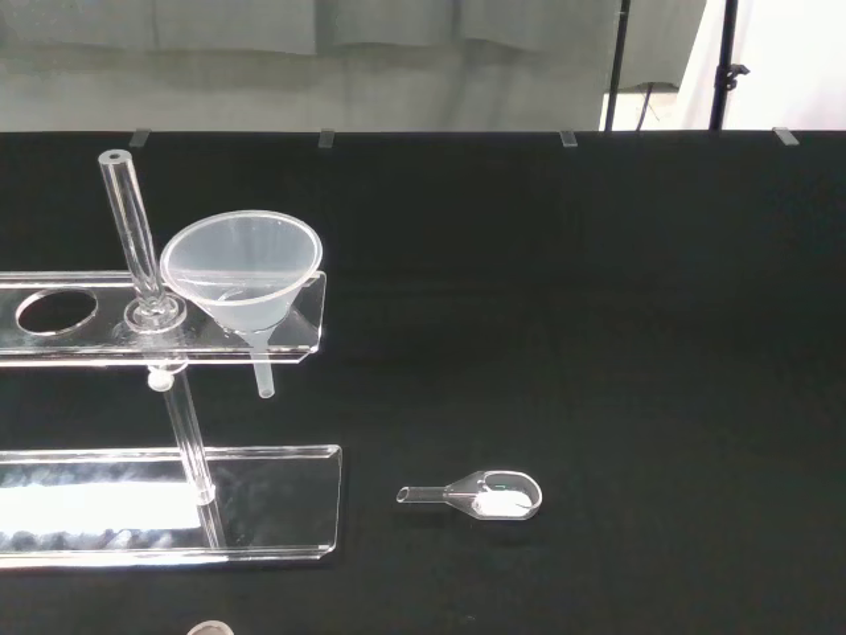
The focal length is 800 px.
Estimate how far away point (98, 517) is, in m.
0.58
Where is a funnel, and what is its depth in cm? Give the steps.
Pixel: (243, 270)
Opposite edges: (215, 322), (317, 236)
Apparent size = √((317 - 215)² + (322 - 236)²) = 133 px
True size ≈ 7.5 cm
Depth = focal length · true size / apparent size = 800 · 7.5 / 133 = 45.1 cm
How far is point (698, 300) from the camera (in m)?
0.79
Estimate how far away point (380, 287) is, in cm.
79.8
